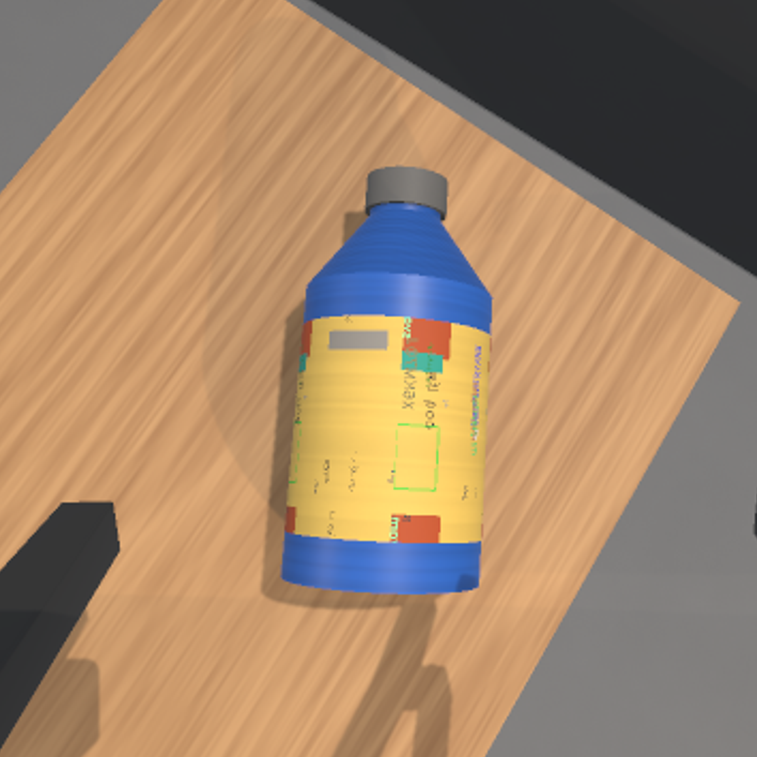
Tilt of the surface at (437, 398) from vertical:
68°
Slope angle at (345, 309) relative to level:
35°
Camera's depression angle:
83°
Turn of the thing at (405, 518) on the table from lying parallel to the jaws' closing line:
86°
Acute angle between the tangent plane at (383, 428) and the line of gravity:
83°
